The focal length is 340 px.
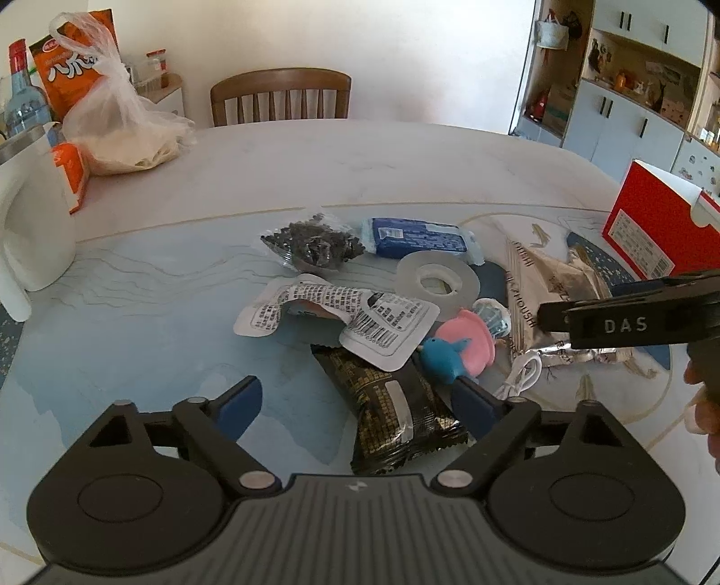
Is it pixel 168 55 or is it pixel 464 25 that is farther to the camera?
pixel 464 25

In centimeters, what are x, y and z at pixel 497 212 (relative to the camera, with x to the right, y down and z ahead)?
(14.6, -9.0, 32.2)

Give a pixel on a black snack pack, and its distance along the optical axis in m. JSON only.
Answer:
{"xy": [387, 405], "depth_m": 0.136}

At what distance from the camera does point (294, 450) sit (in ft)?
0.479

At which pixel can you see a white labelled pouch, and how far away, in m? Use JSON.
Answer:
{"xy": [342, 315], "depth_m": 0.164}

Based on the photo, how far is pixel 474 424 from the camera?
0.360 feet

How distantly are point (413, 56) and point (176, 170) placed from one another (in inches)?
38.83

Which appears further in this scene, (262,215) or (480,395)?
(262,215)

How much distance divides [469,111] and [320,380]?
4.268ft

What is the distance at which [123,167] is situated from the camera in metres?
0.327

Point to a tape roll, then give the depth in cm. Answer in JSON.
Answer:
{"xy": [437, 279], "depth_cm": 23.4}

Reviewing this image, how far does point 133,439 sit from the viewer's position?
63 millimetres

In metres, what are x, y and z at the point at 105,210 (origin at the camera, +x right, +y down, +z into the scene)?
(-0.277, -0.098, 0.287)

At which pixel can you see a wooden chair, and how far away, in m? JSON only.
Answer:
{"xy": [281, 80], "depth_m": 0.853}

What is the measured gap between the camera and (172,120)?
386 mm

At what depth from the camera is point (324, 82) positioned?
0.888 m

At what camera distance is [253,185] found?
32.4cm

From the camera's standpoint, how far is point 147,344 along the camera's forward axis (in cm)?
17.9

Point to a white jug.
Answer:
(27, 225)

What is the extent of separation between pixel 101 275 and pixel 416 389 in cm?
25.4

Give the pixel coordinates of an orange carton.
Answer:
(72,176)

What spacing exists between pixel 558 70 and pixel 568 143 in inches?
28.42

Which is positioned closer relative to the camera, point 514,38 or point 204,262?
point 204,262
